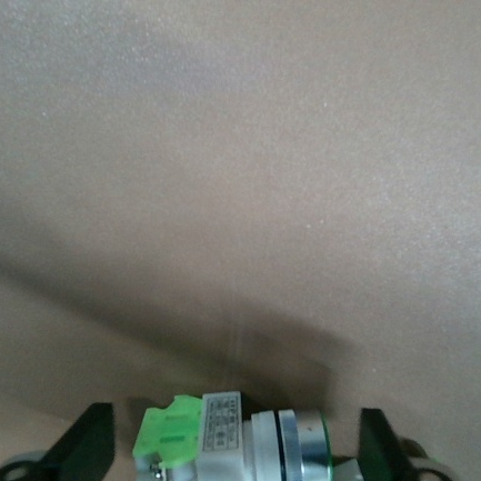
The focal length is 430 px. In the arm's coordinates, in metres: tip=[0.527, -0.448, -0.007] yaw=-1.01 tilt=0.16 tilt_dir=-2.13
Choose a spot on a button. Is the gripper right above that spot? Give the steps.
Button: at (228, 457)
Where the gripper would land: (237, 434)
Error right in the image: about -0.002 m
Error up in the image: about 0.017 m, ignoring height (the point only appears below the landing spot because of the viewpoint)
Image right, in the arm's axes = (cos(yaw), sin(yaw)) = (cos(-1.01), sin(-1.01)) = (0.532, -0.847)
Image up, in the arm's axes = (-sin(yaw), cos(yaw)) = (0.847, 0.532)
Move = error right * image right + error up * image up = -0.002 * (0.532, -0.847) + 0.017 * (0.847, 0.532) = (0.013, 0.011) m
Goal = tip + move = (0.527, -0.448) + (0.013, 0.011) = (0.540, -0.437) m
Length of the move = sqrt(0.013^2 + 0.011^2) = 0.017 m
Lined up (within 0.02 m)? 0.017 < 0.02, so yes
